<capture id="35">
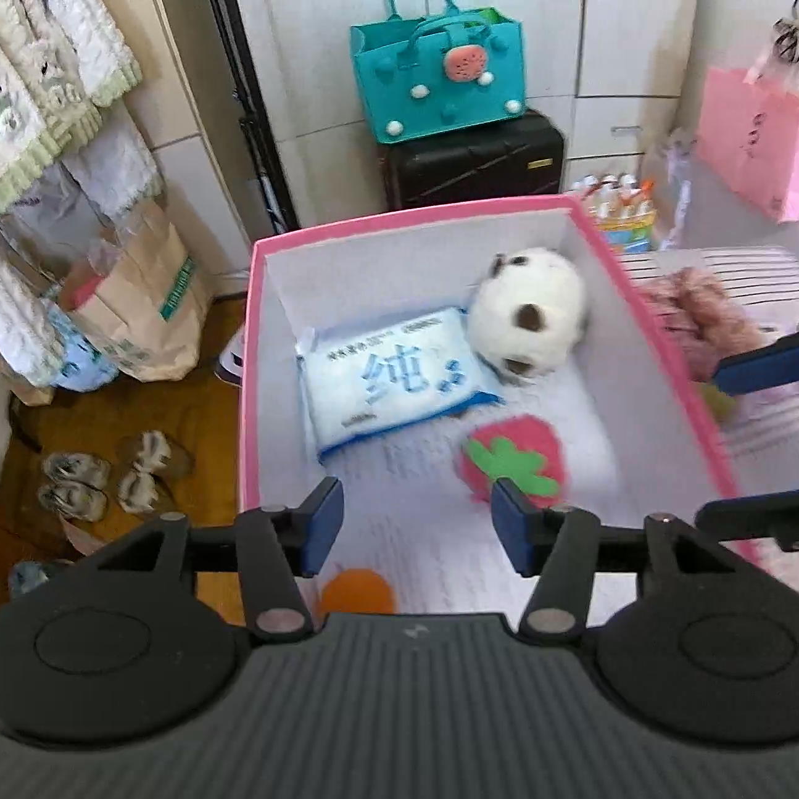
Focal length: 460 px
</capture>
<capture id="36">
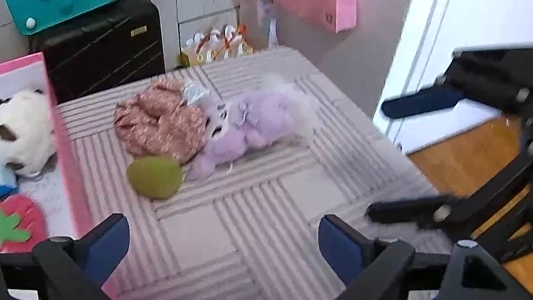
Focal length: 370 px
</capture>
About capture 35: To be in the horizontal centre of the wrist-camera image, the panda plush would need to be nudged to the left.
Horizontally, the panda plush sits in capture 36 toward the left.
